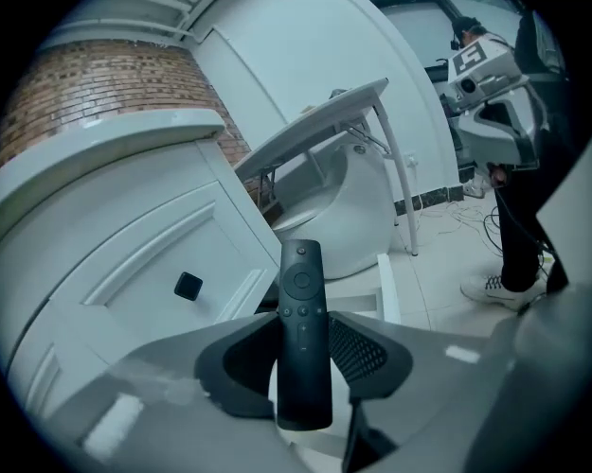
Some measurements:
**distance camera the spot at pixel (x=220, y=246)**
~8.2 inches.

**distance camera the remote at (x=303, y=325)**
~3.7 inches.

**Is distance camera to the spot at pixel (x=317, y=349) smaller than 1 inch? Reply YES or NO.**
NO.

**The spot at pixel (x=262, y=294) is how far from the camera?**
~9.6 inches.

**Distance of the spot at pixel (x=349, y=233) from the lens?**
~21.5 inches.

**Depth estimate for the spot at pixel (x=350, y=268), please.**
~24.5 inches.

